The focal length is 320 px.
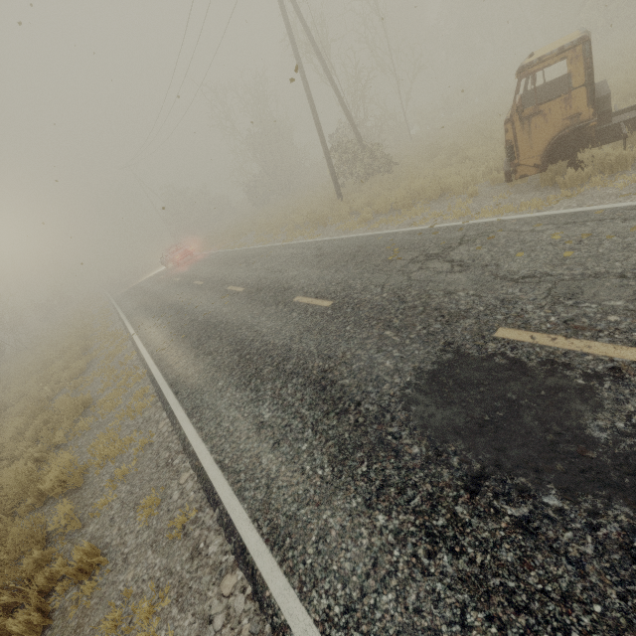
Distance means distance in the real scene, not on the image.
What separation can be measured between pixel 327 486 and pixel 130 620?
2575mm

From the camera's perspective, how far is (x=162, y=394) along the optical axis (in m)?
7.41

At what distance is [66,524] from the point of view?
17.4 ft

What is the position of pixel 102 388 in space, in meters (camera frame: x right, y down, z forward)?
(-6.84, 2.23, 10.11)

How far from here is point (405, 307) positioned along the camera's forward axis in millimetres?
5422

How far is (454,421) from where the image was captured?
10.8ft

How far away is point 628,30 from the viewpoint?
18.3m

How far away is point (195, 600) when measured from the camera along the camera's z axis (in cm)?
329

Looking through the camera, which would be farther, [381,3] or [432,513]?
[381,3]

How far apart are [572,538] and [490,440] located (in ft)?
2.87

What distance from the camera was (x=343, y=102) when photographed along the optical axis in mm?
15953

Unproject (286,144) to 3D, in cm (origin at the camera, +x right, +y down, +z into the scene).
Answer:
(-297, -1645, 3017)

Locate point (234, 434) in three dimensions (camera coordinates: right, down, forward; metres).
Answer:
(-1.29, 1.80, 4.89)

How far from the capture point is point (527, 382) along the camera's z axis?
3279 mm

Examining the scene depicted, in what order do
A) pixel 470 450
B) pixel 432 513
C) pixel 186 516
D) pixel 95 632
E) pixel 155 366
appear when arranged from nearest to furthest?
1. pixel 432 513
2. pixel 470 450
3. pixel 95 632
4. pixel 186 516
5. pixel 155 366

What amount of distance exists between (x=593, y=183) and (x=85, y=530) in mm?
11058

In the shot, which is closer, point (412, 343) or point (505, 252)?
point (412, 343)

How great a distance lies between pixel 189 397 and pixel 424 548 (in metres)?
5.35

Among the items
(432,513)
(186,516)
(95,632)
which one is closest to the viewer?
(432,513)

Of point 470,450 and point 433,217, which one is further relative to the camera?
point 433,217

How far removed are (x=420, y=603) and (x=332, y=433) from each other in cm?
185

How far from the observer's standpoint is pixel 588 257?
4418mm
